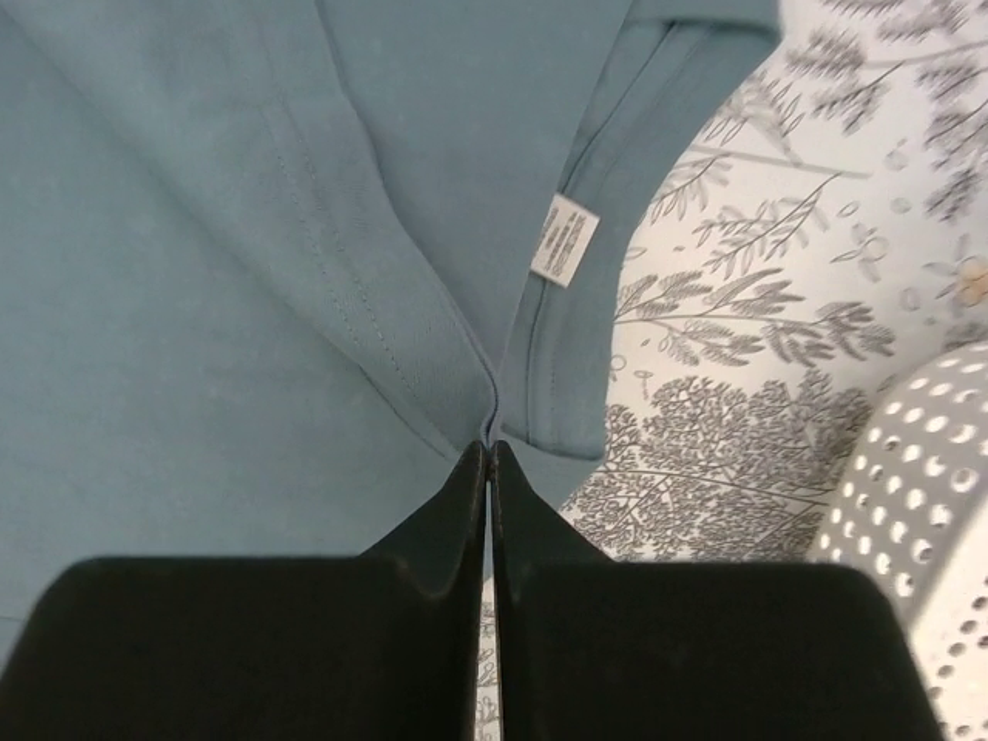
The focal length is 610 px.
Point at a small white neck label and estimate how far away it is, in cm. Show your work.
Pixel: (567, 230)
Opposite edges: (546, 277), (578, 204)
Size in the image = √((578 - 546)² + (277 - 204)²) = 80 px
Actual size ≈ 2.5 cm
Distance from the camera = focal length · actual size / size in the image = 610 · 2.5 / 80 = 19.1 cm
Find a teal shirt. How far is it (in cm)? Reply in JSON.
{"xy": [272, 207], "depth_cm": 18.6}
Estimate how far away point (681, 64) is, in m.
0.191
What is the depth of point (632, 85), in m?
0.194
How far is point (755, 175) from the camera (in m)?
0.202
